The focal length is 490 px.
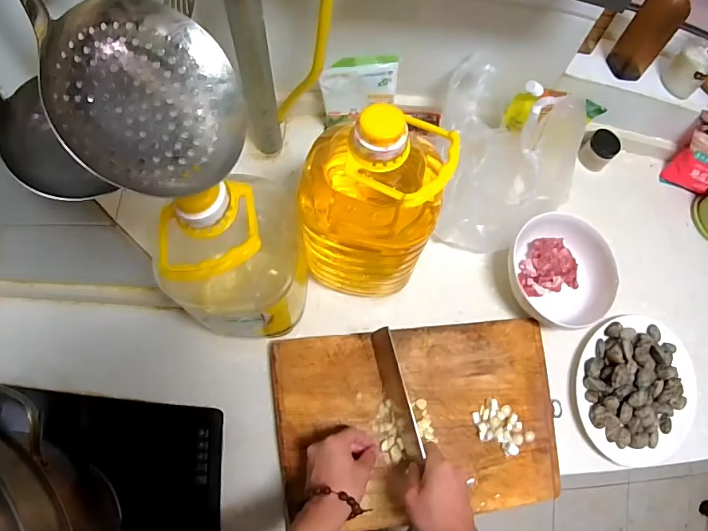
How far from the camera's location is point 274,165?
2.565 feet

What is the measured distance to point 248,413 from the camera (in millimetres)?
661

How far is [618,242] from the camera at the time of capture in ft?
2.52

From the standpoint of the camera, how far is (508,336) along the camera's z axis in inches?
27.11

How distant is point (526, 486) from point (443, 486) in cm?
19.9

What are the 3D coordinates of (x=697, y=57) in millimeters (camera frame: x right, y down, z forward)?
(549, -374, 614)

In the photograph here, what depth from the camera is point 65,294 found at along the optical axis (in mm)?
655

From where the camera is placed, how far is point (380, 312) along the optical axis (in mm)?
723

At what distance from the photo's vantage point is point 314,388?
65.4cm

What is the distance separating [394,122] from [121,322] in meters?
0.49

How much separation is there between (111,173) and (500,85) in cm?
64.4

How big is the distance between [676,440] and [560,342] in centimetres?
27.6

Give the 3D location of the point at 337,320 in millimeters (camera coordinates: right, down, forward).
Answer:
(-25, 79, 709)

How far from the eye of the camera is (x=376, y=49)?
0.67 m

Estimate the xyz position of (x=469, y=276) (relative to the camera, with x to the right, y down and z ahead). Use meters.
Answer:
(0.177, 0.016, 0.742)

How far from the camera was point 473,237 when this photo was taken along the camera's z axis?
0.71 m

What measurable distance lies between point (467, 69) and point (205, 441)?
2.159 feet
